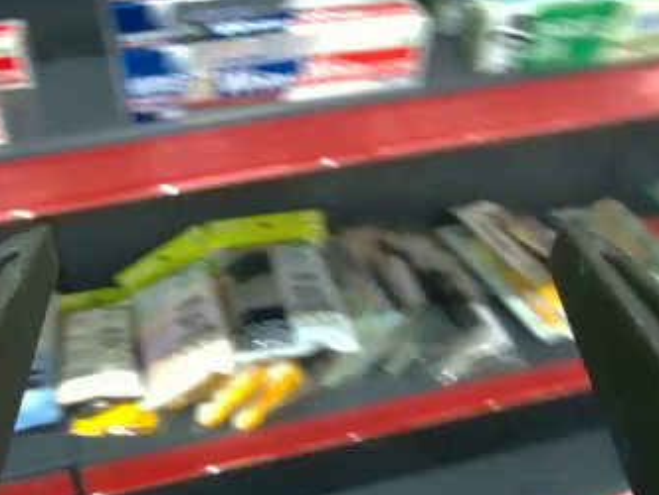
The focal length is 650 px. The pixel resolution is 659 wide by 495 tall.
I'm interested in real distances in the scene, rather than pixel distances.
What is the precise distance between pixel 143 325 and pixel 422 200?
468 millimetres

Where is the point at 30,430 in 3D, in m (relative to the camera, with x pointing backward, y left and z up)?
(-0.728, 0.356, -0.218)

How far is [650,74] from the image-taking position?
584 millimetres

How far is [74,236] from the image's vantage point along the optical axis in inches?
34.86

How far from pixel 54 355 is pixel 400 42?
0.554m

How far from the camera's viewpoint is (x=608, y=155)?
109.2cm

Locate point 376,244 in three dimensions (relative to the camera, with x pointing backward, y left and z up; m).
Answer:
(-0.957, -0.061, 0.003)

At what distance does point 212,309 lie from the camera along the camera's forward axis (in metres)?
0.789

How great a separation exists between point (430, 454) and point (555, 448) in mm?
218

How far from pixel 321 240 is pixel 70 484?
1.452ft

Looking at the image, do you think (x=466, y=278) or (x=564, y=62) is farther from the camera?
(x=466, y=278)

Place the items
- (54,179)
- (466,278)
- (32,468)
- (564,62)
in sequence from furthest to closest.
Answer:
(466,278) > (32,468) > (564,62) > (54,179)

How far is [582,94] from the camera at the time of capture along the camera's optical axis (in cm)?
56.8

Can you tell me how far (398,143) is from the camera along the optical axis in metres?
0.523

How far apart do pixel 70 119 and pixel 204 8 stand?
14.3 cm

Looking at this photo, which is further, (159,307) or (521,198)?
(521,198)

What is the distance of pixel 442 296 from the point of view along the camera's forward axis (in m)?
0.878

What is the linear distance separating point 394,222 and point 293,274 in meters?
0.271

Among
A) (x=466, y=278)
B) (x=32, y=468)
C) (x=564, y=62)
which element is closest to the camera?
(x=564, y=62)

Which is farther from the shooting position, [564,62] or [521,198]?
[521,198]

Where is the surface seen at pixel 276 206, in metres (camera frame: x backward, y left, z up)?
(-0.956, 0.084, 0.058)

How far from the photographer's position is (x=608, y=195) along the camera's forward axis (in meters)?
1.142

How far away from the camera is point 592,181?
111.5 centimetres
